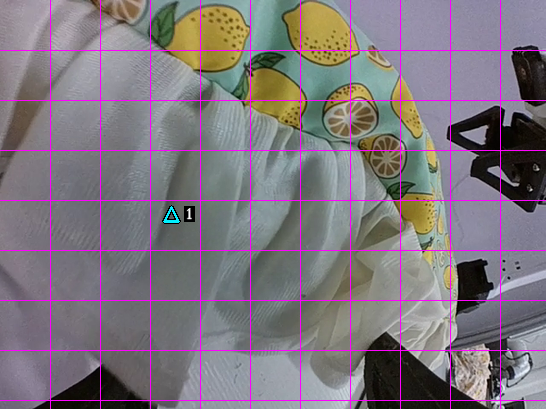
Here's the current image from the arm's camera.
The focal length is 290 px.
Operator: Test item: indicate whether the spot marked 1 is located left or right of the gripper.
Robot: Left.
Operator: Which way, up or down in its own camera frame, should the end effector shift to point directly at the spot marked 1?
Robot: Up.
